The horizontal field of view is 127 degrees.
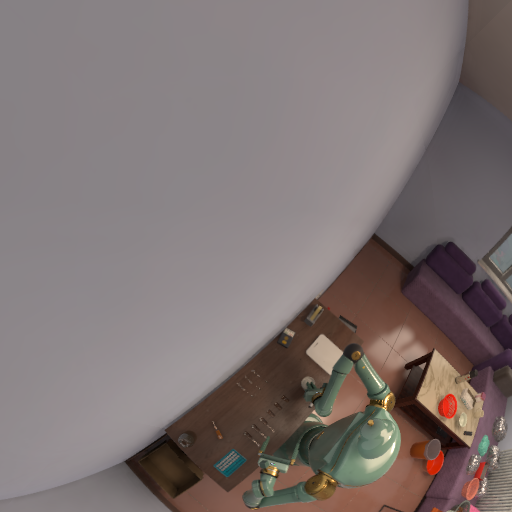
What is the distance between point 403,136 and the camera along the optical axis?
484mm

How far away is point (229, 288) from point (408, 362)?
2.775m

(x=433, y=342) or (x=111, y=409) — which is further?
(x=433, y=342)

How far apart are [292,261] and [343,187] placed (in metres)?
0.159

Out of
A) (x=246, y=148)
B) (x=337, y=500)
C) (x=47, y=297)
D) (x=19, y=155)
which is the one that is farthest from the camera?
(x=337, y=500)

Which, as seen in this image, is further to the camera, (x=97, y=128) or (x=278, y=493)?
(x=278, y=493)

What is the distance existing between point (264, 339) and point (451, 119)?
2957mm

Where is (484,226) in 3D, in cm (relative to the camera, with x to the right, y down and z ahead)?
(282.9, -36.5, 183.2)

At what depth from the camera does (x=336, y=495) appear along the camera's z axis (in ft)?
3.694

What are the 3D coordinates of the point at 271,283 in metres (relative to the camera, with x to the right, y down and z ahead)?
(0.027, 0.049, 0.405)

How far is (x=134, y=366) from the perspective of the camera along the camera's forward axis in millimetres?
215

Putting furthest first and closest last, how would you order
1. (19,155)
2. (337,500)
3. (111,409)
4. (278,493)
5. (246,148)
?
(337,500), (278,493), (111,409), (246,148), (19,155)

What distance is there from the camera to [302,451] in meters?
1.030

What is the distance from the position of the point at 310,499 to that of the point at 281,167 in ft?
3.523

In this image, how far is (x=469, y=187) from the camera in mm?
1813

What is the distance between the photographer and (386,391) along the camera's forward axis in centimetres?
77.9

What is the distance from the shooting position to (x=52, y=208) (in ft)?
0.220

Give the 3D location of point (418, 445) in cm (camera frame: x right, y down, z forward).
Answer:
(162.5, 189.5, 132.3)

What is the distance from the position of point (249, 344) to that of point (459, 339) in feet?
10.552

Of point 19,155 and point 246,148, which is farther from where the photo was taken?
point 246,148

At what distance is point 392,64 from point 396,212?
316.1 cm

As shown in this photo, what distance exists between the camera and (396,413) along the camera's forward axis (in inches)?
65.34

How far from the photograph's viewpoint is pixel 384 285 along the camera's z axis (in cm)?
270.0
